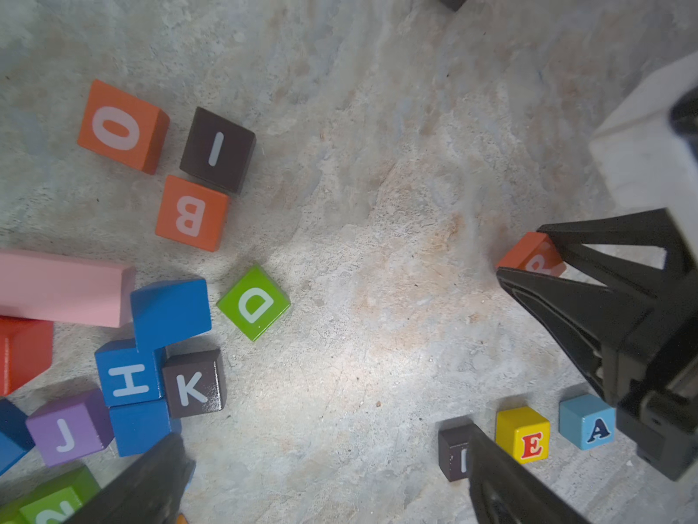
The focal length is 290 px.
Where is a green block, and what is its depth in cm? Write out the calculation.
Location: (254, 302)
Edges: (234, 323), (274, 283)
Size in pixels = sqrt((274 - 234)**2 + (323 - 283)**2) = 57 px
Real size ~ 2.9 cm
Depth = focal length * real size / size in pixels = 290 * 2.9 / 57 = 14.8 cm
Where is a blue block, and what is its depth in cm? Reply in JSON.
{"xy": [585, 415], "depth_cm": 21.5}
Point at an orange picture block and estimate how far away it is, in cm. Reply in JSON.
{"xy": [193, 208], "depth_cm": 14.6}
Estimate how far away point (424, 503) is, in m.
0.224
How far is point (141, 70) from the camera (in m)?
0.144
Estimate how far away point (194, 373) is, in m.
0.160
